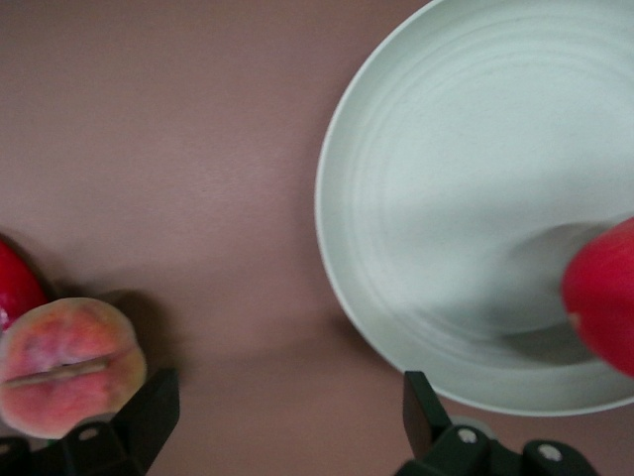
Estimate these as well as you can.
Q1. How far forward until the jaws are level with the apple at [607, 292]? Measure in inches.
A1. About 0.4 in along the axis.

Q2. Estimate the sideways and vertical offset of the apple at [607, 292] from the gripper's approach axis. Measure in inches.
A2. The gripper should go 5.5 in to the right and 1.4 in up.

